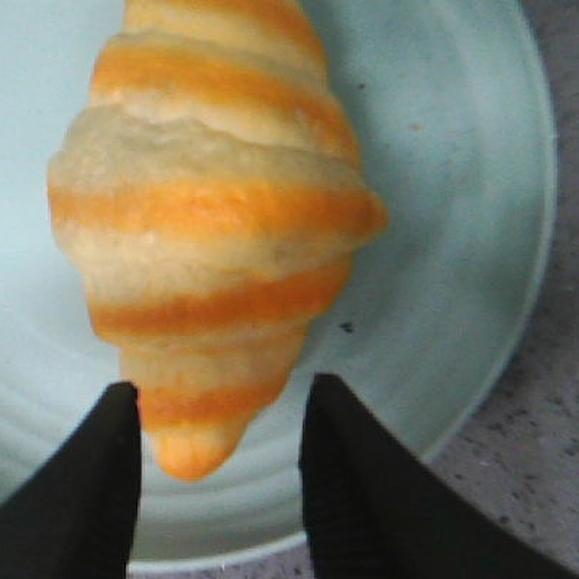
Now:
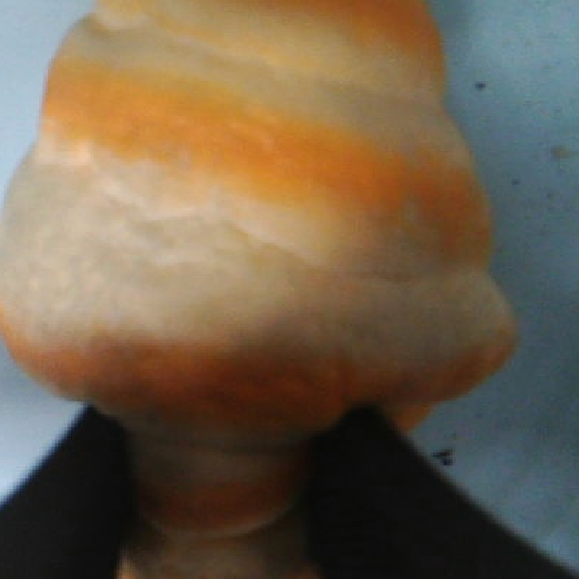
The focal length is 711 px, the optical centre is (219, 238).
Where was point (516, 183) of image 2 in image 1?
[388, 146]
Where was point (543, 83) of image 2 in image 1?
[401, 85]
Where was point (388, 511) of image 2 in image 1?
on the gripper
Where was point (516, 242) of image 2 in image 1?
[389, 183]
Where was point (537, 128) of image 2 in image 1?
[399, 113]
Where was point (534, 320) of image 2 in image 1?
[403, 232]
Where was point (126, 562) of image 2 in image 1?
on the gripper
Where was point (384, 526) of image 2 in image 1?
on the gripper
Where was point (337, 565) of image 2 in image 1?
on the gripper
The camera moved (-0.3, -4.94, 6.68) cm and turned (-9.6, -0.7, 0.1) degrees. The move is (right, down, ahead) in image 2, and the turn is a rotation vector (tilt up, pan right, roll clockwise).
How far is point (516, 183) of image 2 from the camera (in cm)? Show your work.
In image 1: (388, 146)
Lens distortion: small
With the camera's turn undone = (388, 146) rotated by (9.6, 0.7, -0.1) degrees = (403, 20)
Shift in y = 20 - 183 = -163 px
Pixels from centre = 20 - 238 = -218 px
Depth = (focal length * move down - pixels from centre * move ahead) / shift = (711 * (-4.94) - (-218) * 6.68) / (-163) = (-3512.34 - (-1456.24)) / (-163) = -2056.1 / (-163) = 12.6 cm
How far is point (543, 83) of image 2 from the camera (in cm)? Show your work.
In image 1: (401, 85)
Lens distortion: small
With the camera's turn undone = (401, 85) rotated by (9.6, 0.7, -0.1) degrees = (420, -47)
Shift in y = -47 - 83 = -130 px
Pixels from centre = -47 - 238 = -285 px
Depth = (focal length * move down - pixels from centre * move ahead) / shift = (711 * (-4.94) - (-285) * 6.68) / (-130) = (-3512.34 - (-1903.8)) / (-130) = -1608.54 / (-130) = 12.4 cm
